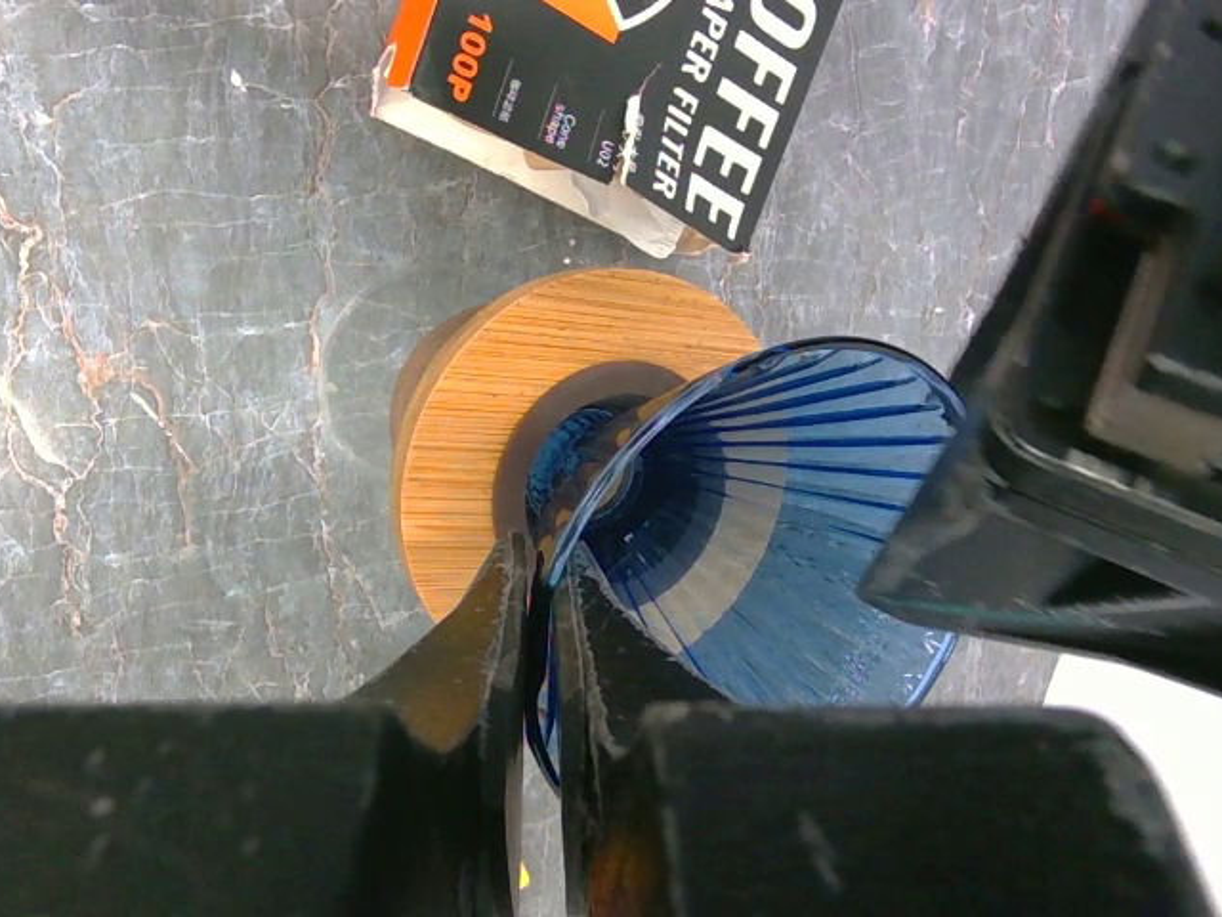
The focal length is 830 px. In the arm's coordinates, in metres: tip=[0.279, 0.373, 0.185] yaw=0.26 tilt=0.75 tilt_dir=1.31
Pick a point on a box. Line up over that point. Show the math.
Box: at (617, 100)
Spot straight below the gripper: (480, 505)
Offset right in the picture ≈ 0.079 m
Offset up in the picture ≈ 0.099 m
Picture right, in the arm's axes = (cos(yaw), sin(yaw)) = (cos(0.26), sin(0.26)) = (0.966, 0.257)
Picture up, in the arm's axes = (-sin(yaw), cos(yaw)) = (-0.257, 0.966)
Move = offset right × picture right + offset up × picture up = 0.079 × (0.966, 0.257) + 0.099 × (-0.257, 0.966) = (0.051, 0.116) m
New position = tip + move = (0.279, 0.373) + (0.051, 0.116) = (0.330, 0.489) m
Length of the move = √(0.051² + 0.116²) = 0.127 m
Already lined up (within 0.02 m)? 0.127 ≥ 0.02, so no
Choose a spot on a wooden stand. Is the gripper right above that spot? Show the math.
Wooden stand: at (596, 335)
Spot straight below the gripper: (480, 505)
Offset right in the picture ≈ 0.027 m
Offset up in the picture ≈ 0.035 m
Picture right, in the arm's axes = (cos(yaw), sin(yaw)) = (cos(0.26), sin(0.26)) = (0.966, 0.257)
Picture up, in the arm's axes = (-sin(yaw), cos(yaw)) = (-0.257, 0.966)
Move = offset right × picture right + offset up × picture up = 0.027 × (0.966, 0.257) + 0.035 × (-0.257, 0.966) = (0.017, 0.041) m
New position = tip + move = (0.279, 0.373) + (0.017, 0.041) = (0.296, 0.414) m
Length of the move = √(0.017² + 0.041²) = 0.044 m
Lined up (within 0.02 m)? 0.044 ≥ 0.02, so no
